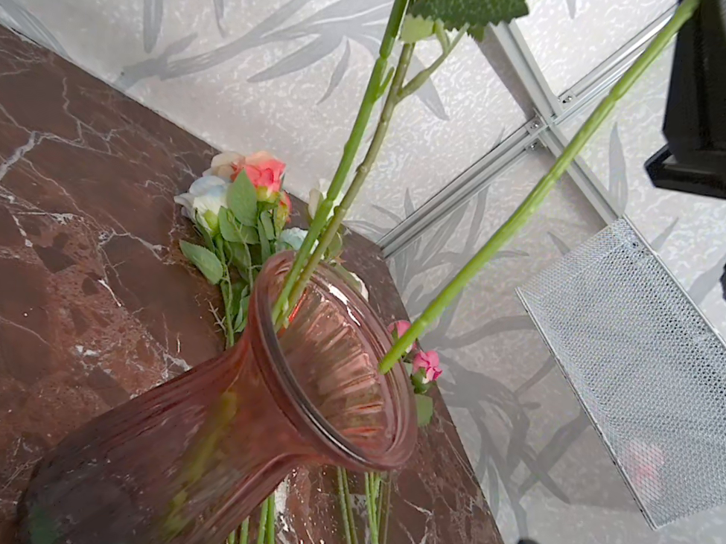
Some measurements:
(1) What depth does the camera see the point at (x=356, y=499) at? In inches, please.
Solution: 20.7 in
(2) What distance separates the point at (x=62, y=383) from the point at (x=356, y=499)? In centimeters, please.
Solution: 31.8 cm
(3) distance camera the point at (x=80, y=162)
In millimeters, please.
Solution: 465 mm
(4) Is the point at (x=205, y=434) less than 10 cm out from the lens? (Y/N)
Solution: N
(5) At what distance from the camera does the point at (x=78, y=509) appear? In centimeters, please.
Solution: 23.8 cm
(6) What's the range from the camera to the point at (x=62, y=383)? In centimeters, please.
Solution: 33.4 cm
